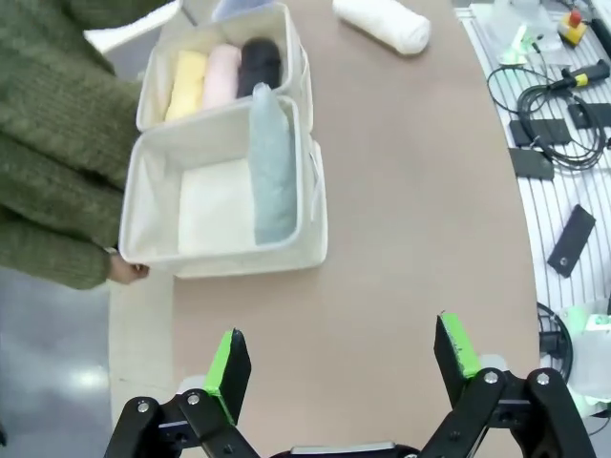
Question: Let me know the depth of the surface at (331, 172). Give it in cm. Digits only.
Answer: 56.3

Question: Give me the direct distance from the surface at (120, 164) to the surface at (345, 378). Give it in cm. Digits only.
Answer: 54.0

Question: Distance of the surface at (345, 378) from the lens (cm)? Digits only.
Answer: 47.4

Question: Report the depth value at the surface at (578, 371). Give it in cm. Digits only.
Answer: 45.7

Question: Distance of the surface at (478, 154) from the lens (cm)? Digits only.
Answer: 50.8

